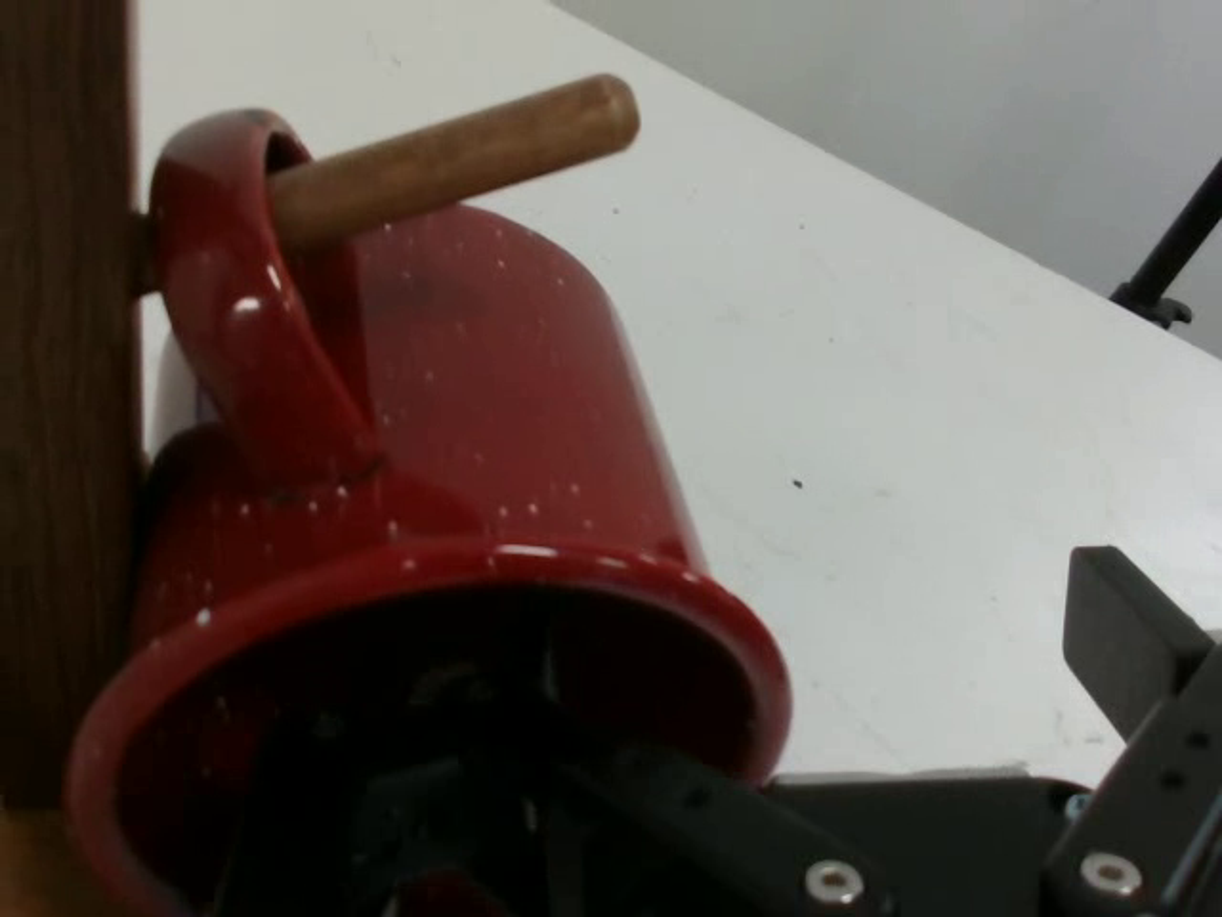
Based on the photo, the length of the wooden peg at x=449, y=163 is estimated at 45 mm.
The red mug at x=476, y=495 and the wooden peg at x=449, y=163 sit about 40 mm from each other.
